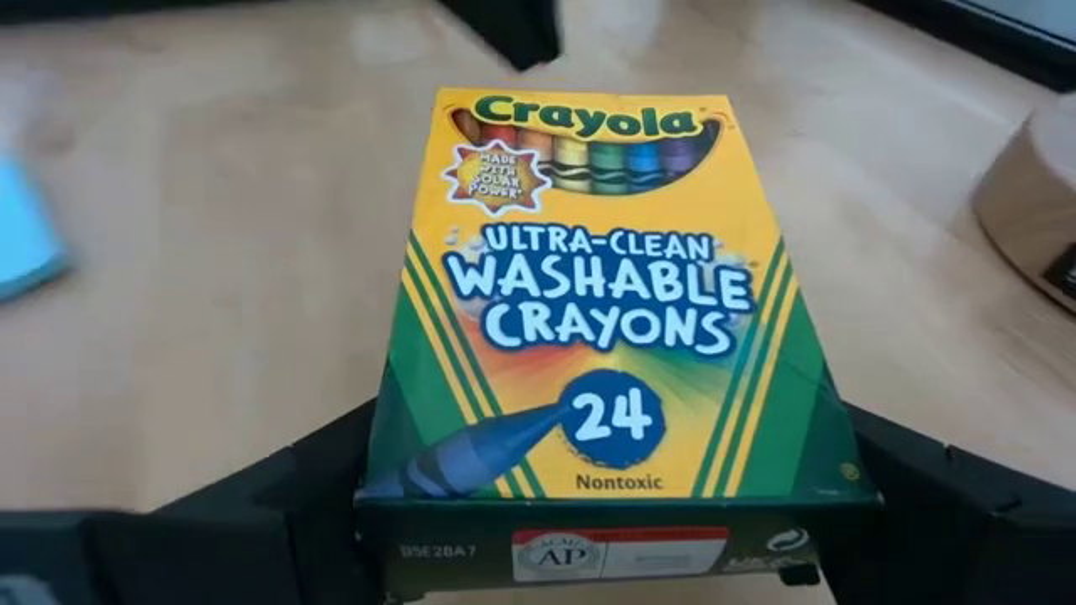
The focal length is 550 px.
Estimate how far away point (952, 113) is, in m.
0.277
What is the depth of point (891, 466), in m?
0.071
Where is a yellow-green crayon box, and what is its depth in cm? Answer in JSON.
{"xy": [614, 444], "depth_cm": 7.4}
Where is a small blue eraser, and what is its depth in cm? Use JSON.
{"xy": [31, 249], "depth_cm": 18.0}
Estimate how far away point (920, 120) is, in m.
0.273
